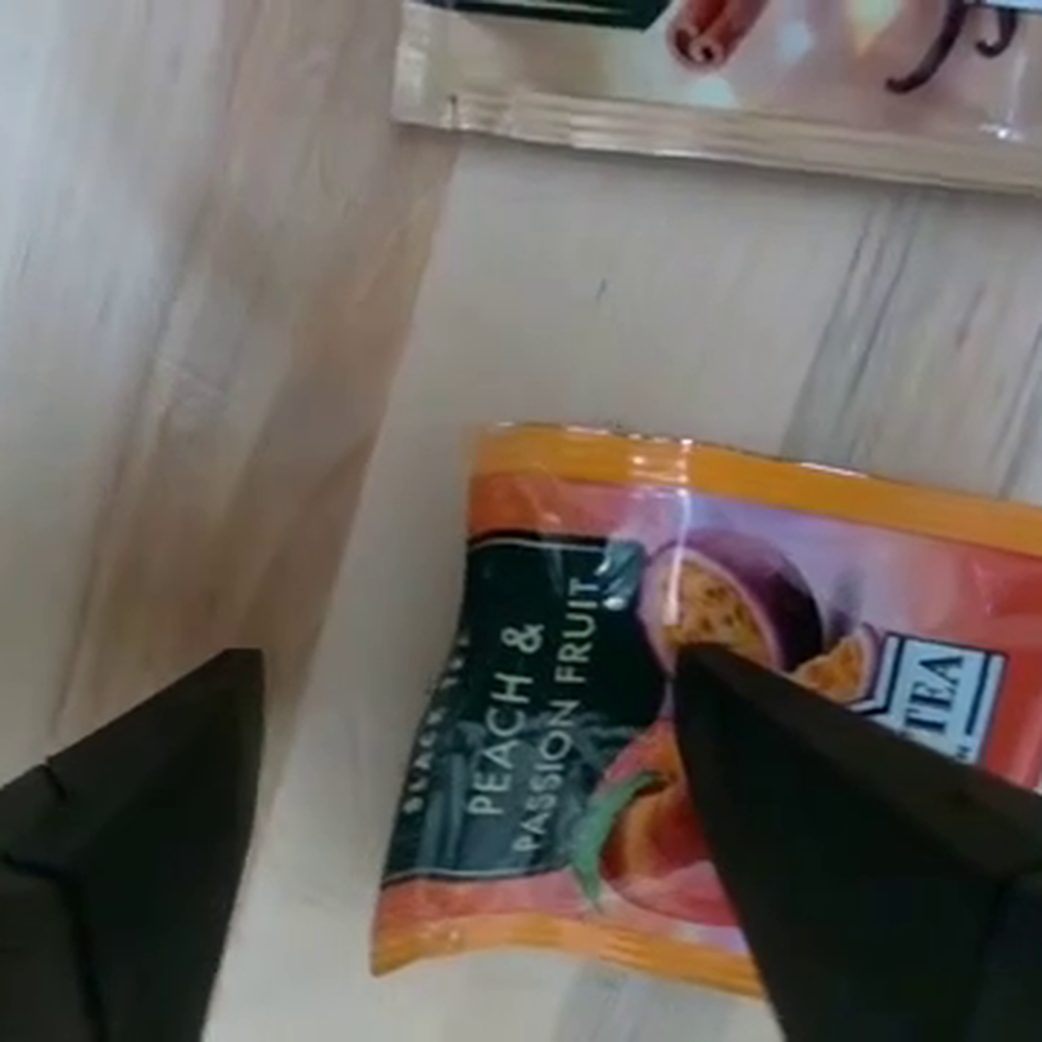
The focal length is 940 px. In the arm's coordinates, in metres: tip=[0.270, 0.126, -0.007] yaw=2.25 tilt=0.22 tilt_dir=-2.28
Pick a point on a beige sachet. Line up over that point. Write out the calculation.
Beige sachet: at (777, 85)
Spot straight below the gripper: (477, 693)
Error right in the picture ≈ 0.028 m
Error up in the picture ≈ 0.065 m
Picture right, in the arm's axes = (cos(yaw), sin(yaw)) = (cos(2.25), sin(2.25)) = (-0.628, 0.778)
Picture up, in the arm's axes = (-sin(yaw), cos(yaw)) = (-0.778, -0.628)
Move = error right * picture right + error up * picture up = 0.028 * (-0.628, 0.778) + 0.065 * (-0.778, -0.628) = (-0.068, -0.019) m
Goal = tip + move = (0.270, 0.126) + (-0.068, -0.019) = (0.202, 0.107) m
Distance to move = sqrt((-0.068)^2 + (-0.019)^2) = 0.071 m
Already lined up (within 0.02 m)? 0.071 >= 0.02, so no
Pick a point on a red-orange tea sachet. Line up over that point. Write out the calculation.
Red-orange tea sachet: at (641, 759)
Spot straight below the gripper: (477, 693)
Error right in the picture ≈ 0.019 m
Error up in the picture ≈ -0.007 m
Picture right, in the arm's axes = (cos(yaw), sin(yaw)) = (cos(2.25), sin(2.25)) = (-0.628, 0.778)
Picture up, in the arm's axes = (-sin(yaw), cos(yaw)) = (-0.778, -0.628)
Move = error right * picture right + error up * picture up = 0.019 * (-0.628, 0.778) + (-0.007) * (-0.778, -0.628) = (-0.006, 0.019) m
Goal = tip + move = (0.270, 0.126) + (-0.006, 0.019) = (0.264, 0.145) m
Distance to move = sqrt((-0.006)^2 + 0.019^2) = 0.01992 m
Already lined up (within 0.02 m)? 0.01992 < 0.02, so yes
